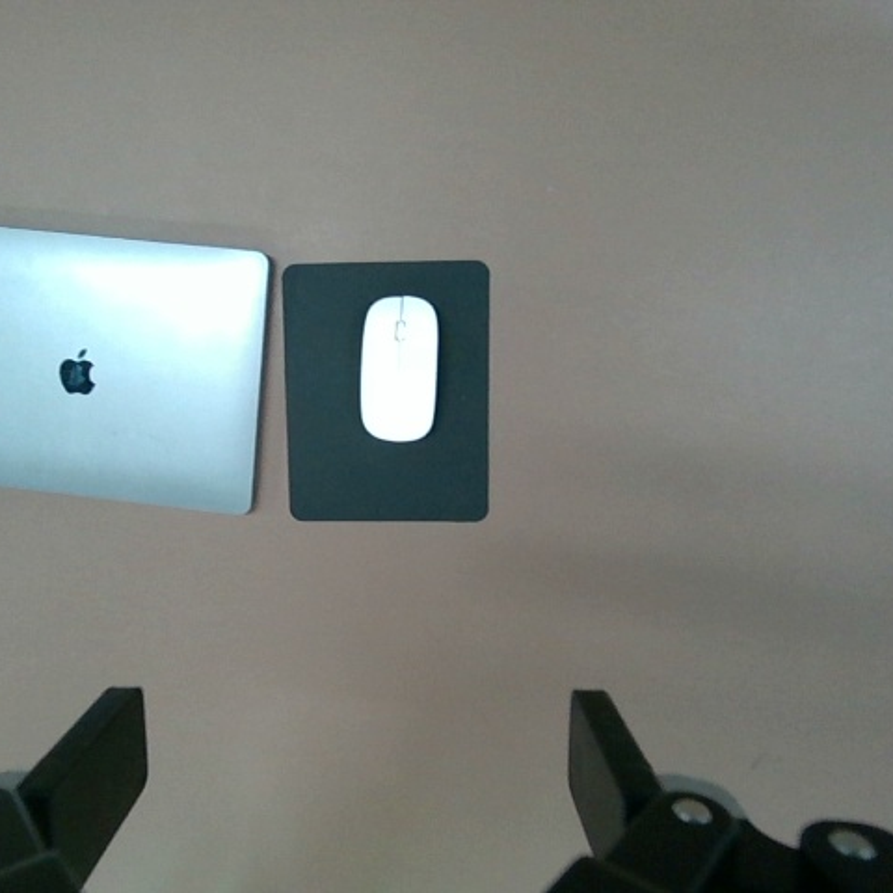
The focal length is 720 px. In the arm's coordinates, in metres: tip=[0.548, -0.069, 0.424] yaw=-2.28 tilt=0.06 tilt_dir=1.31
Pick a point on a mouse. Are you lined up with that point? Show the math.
Mouse: pixel (399, 361)
Where the gripper would land: (418, 471)
Error right in the picture: about -0.013 m
Error up in the picture: about 0.089 m
Picture right, in the arm's axes = (cos(yaw), sin(yaw)) = (cos(-2.28), sin(-2.28)) = (-0.651, -0.759)
Picture up, in the arm's axes = (-sin(yaw), cos(yaw)) = (0.759, -0.651)
Move = error right * picture right + error up * picture up = -0.013 * (-0.651, -0.759) + 0.089 * (0.759, -0.651) = (0.076, -0.048) m
New position = tip + move = (0.548, -0.069) + (0.076, -0.048) = (0.624, -0.117) m
Length of the move = sqrt(0.076^2 + (-0.048)^2) = 0.090 m
Lined up (within 0.02 m)? 0.090 >= 0.02, so no
